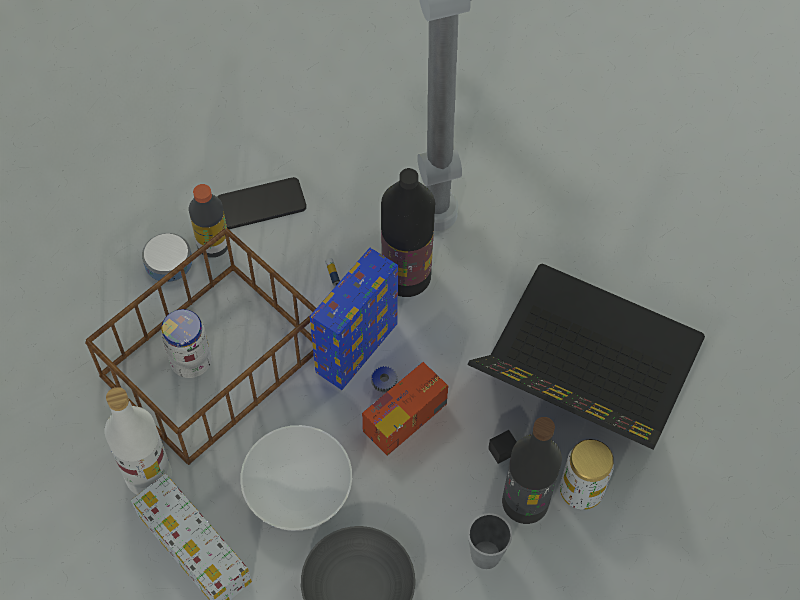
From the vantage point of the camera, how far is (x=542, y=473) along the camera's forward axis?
200.6 centimetres

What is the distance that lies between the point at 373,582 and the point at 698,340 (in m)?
0.699

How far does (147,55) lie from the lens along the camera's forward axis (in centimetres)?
263.6

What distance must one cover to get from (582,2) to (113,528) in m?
1.376

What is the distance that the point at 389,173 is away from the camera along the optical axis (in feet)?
8.221

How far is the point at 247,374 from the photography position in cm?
215.8

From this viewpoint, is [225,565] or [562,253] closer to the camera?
[225,565]

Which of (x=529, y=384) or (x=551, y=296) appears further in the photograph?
(x=551, y=296)

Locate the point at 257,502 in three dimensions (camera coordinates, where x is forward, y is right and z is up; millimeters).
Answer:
(2163, -227, -323)

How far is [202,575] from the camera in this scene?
2058mm

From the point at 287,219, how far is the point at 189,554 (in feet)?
2.190

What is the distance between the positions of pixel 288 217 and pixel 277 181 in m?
0.077

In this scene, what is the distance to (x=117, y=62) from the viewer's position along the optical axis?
103.41 inches

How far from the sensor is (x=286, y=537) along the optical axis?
2163mm

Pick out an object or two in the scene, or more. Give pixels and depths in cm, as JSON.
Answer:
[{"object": "cup", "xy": [488, 539], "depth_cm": 215.2}, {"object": "jar", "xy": [586, 474], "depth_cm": 207.8}]

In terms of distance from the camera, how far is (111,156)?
2519 mm

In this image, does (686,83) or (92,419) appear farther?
(686,83)

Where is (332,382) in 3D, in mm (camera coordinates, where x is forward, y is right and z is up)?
(2289, -114, -139)
